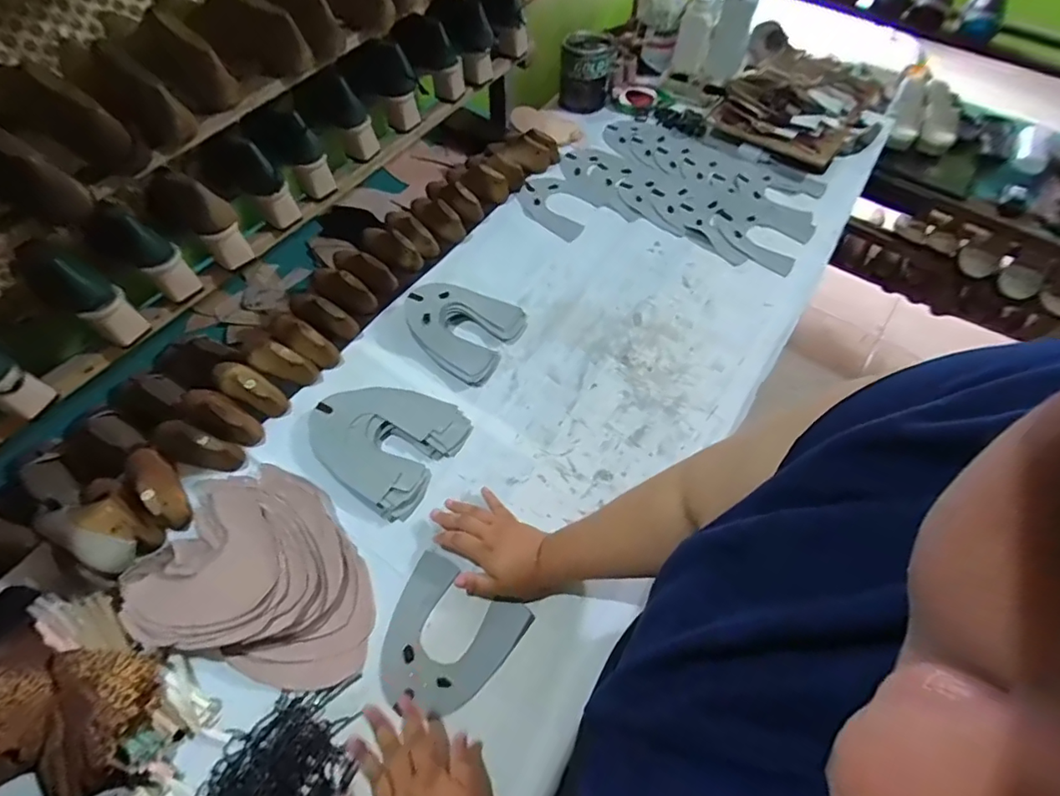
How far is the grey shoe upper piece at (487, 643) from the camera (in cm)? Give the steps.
Edges: (459, 569), (384, 694)
Physical span ≈ 17.4 cm
Span in the image = √((459 − 384)² + (694 − 569)²) = 146 px
Focal length ≈ 520 px
Distance from the camera = focal length × physical span ÷ span in the image = 520 × 17.4 ÷ 146 = 62.0 cm
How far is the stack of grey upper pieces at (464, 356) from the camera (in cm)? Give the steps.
Edges: (407, 295), (500, 357)
Physical span ≈ 18.0 cm
Span in the image = √((500 − 407)² + (357 − 295)²) = 112 px
Distance from the camera = focal length × physical span ÷ span in the image = 520 × 18.0 ÷ 112 = 83.6 cm
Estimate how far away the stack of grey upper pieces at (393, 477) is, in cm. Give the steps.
Edges: (312, 409), (424, 495)
Physical span ≈ 20.0 cm
Span in the image = √((424 − 312)² + (495 − 409)²) = 141 px
Distance from the camera = focal length × physical span ÷ span in the image = 520 × 20.0 ÷ 141 = 73.8 cm
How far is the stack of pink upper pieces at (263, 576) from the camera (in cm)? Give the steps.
Edges: (119, 579), (371, 581)
Physical span ≈ 31.0 cm
Span in the image = √((371 − 119)² + (581 − 579)²) = 252 px
Distance from the camera = focal length × physical span ÷ span in the image = 520 × 31.0 ÷ 252 = 64.0 cm
